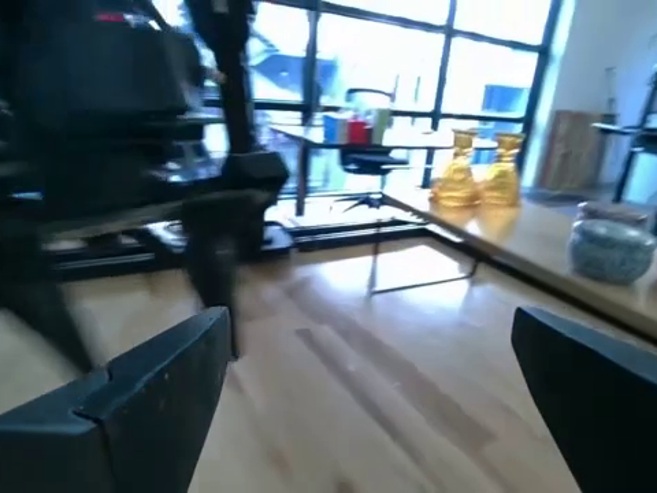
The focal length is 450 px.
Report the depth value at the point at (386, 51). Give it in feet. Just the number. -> 13
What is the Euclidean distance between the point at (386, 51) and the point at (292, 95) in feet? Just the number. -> 3
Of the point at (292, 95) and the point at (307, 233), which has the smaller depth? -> point at (307, 233)
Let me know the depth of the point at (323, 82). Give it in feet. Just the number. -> 13
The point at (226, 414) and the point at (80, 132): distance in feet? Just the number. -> 1
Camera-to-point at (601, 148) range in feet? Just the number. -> 15
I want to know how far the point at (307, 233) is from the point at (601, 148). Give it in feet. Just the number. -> 15
